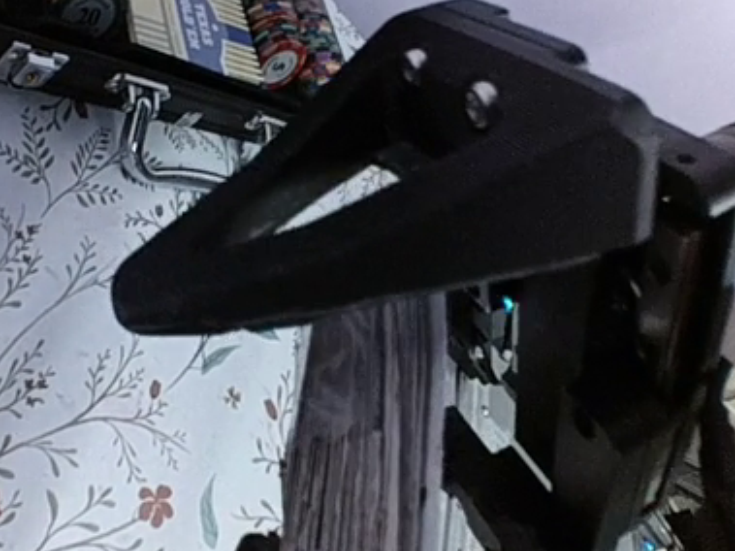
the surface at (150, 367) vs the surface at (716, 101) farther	surface at (716, 101)
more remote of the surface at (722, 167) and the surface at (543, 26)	surface at (543, 26)
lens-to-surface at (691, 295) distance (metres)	0.106
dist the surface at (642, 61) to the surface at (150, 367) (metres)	0.619
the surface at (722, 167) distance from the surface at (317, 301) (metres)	0.071
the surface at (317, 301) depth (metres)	0.100
